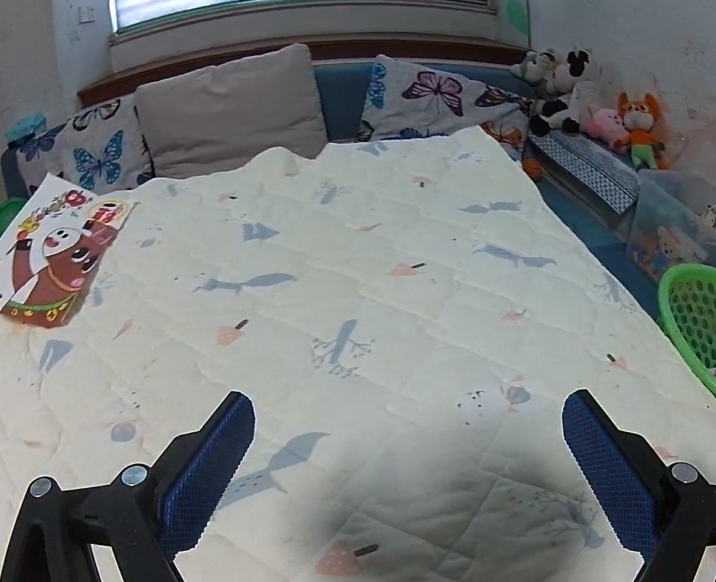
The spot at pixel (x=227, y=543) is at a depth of 19.2 cm.
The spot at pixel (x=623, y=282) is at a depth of 80.4 cm.
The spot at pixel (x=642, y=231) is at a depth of 79.8 cm.
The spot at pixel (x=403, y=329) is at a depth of 32.3 cm.
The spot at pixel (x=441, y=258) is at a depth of 39.6 cm.
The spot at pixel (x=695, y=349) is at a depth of 41.9 cm.
